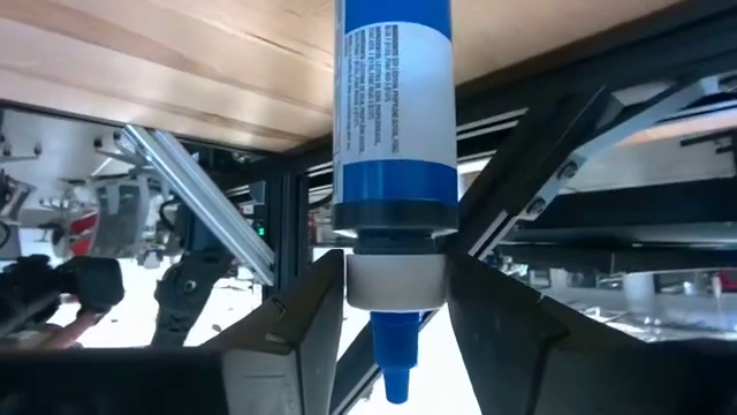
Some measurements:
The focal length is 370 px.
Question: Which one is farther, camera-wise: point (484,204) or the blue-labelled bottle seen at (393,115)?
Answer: point (484,204)

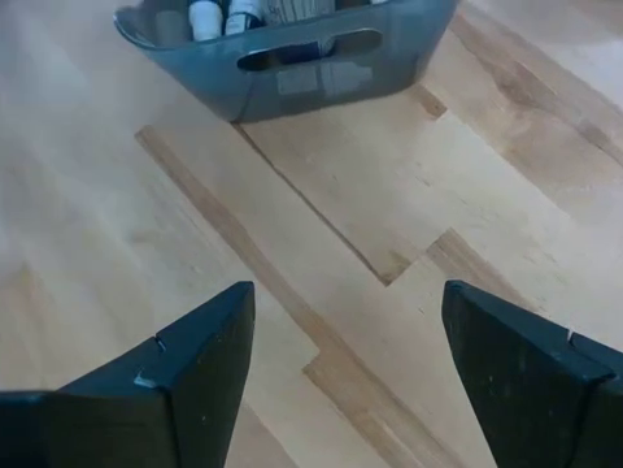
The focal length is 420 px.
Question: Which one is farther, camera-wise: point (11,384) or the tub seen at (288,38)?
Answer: point (11,384)

